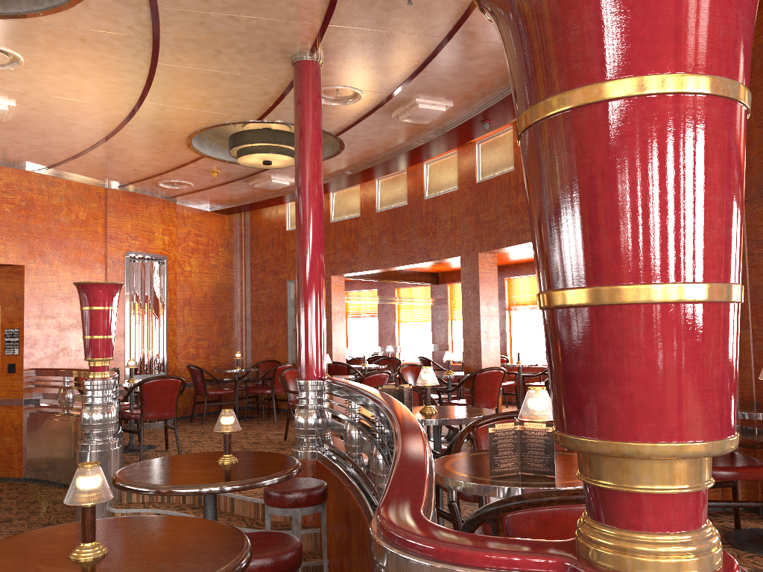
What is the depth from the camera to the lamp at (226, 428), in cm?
320.3
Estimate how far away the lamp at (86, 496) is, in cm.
185.0
